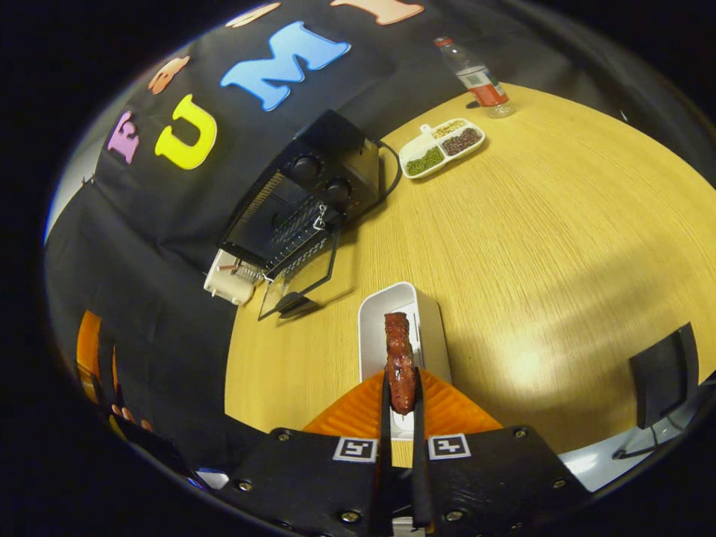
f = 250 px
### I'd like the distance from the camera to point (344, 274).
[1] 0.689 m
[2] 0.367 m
2

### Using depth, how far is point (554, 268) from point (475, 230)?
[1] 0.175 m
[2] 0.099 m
2

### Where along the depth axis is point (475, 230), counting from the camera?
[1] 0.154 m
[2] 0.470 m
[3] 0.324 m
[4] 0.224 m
4

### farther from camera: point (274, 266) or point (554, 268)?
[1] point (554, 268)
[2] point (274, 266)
2

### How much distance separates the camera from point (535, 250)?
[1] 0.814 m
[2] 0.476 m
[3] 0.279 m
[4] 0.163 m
4

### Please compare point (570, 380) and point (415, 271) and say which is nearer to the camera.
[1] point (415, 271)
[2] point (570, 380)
2

